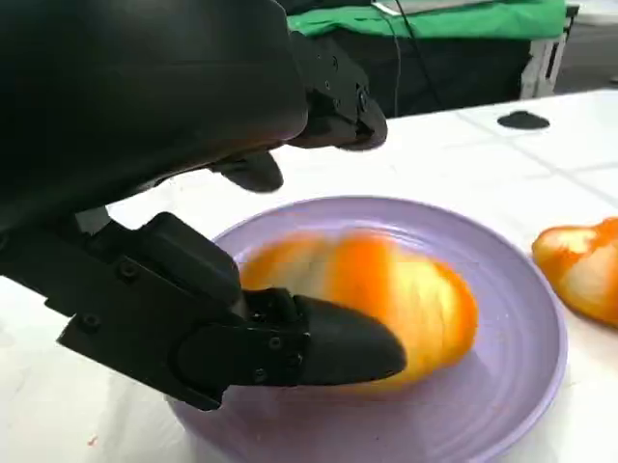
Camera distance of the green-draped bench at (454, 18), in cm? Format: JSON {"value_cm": 71.1}
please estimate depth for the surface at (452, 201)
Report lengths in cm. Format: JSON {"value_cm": 33.4}
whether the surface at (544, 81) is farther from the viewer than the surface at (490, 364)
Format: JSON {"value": true}
